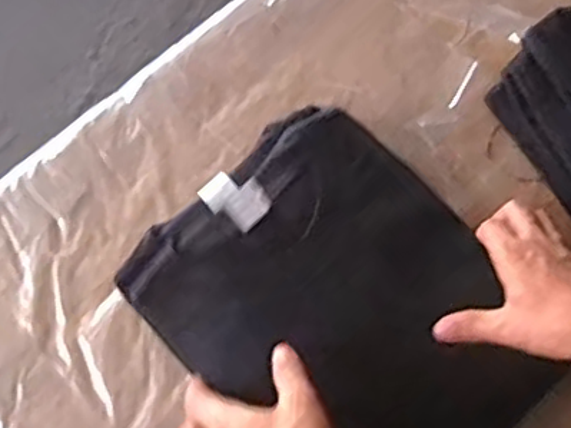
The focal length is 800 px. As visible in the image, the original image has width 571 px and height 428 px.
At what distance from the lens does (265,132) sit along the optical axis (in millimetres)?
684

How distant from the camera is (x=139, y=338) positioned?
651mm

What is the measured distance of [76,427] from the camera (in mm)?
642

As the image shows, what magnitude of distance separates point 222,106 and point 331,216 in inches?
5.63

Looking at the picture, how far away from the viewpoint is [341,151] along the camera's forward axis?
0.639 metres

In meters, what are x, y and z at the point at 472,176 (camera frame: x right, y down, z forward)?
(0.156, -0.032, 0.651)

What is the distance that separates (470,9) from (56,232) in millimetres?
402

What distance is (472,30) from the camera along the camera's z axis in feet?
2.255

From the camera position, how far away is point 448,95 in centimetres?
68.3

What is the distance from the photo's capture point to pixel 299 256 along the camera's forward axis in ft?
2.103

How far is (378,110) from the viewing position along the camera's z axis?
67.2 centimetres

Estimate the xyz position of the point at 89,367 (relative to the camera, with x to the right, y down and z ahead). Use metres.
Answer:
(-0.148, 0.115, 0.653)

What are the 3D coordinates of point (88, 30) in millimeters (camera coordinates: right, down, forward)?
(-393, -374, 1642)

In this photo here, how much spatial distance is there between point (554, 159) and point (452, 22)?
163 mm

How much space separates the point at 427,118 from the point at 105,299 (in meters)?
0.302

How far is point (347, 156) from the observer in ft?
2.100
